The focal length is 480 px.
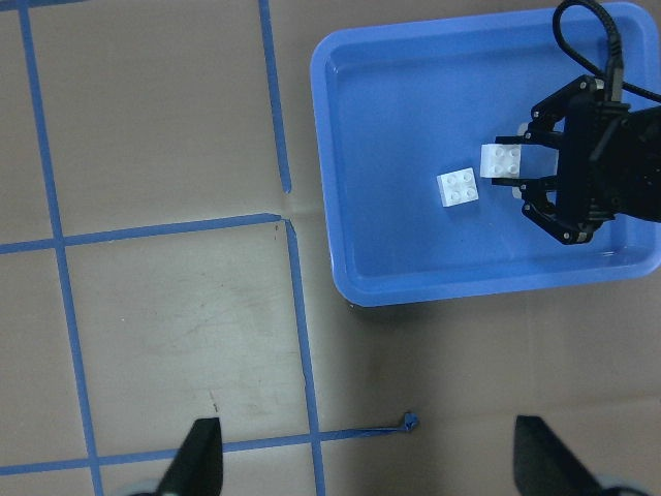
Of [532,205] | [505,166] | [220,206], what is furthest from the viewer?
[220,206]

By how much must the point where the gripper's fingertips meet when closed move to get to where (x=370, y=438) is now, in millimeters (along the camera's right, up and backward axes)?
(28, -146, -356)

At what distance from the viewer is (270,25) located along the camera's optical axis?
482mm

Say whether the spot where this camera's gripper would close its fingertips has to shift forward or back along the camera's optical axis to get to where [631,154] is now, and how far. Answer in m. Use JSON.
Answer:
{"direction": "forward", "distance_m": 0.159}

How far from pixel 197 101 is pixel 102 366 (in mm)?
295

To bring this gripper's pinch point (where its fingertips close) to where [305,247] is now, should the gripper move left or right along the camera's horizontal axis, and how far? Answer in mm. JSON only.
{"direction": "left", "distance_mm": 42}

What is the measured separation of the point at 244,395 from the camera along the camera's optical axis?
0.512 metres

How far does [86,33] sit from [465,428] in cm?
56.8

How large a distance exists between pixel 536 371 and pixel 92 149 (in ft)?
1.704

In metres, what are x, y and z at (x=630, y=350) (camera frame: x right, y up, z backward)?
(0.317, -0.107, -0.509)

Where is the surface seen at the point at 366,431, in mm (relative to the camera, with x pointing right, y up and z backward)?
(35, -195, -515)

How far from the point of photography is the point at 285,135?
1.610 feet

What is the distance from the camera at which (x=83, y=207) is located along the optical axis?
495mm

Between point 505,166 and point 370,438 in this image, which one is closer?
point 505,166

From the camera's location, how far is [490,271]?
1.616ft

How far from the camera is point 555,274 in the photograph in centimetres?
47.2

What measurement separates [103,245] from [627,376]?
57.2 cm

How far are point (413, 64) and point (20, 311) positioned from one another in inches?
19.00

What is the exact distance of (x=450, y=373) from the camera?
1.676ft

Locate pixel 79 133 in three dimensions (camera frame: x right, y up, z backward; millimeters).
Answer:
(-260, 119, -489)

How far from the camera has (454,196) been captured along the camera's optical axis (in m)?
0.472

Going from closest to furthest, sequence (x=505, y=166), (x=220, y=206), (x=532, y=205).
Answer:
(x=532, y=205) → (x=505, y=166) → (x=220, y=206)

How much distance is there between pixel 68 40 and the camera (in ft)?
1.580

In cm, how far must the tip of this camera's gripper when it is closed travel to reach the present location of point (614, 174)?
27.3

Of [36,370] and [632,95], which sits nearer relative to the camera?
[632,95]

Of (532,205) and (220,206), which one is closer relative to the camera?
(532,205)

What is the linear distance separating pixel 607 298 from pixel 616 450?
0.168 meters
